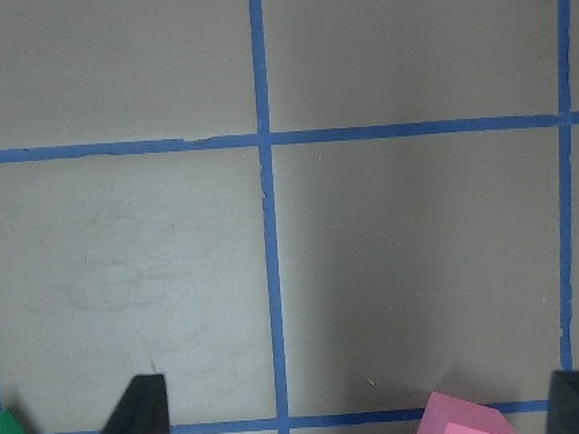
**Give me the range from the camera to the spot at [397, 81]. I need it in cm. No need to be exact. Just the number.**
49

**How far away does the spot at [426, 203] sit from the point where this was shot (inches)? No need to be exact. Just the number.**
20

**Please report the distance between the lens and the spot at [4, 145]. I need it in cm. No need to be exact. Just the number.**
51

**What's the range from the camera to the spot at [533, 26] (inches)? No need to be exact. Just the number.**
19

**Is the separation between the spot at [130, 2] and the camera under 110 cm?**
Yes

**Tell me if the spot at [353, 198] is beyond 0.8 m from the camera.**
No

